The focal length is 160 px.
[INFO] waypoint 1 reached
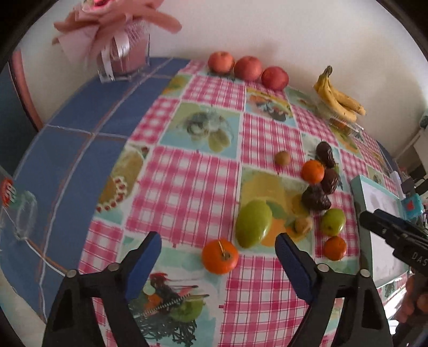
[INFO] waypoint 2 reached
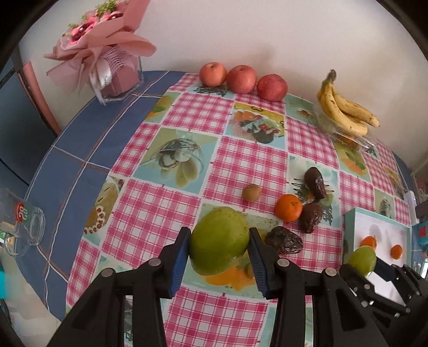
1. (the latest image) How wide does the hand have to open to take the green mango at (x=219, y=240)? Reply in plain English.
The green mango at (x=219, y=240): about 3.6 cm.
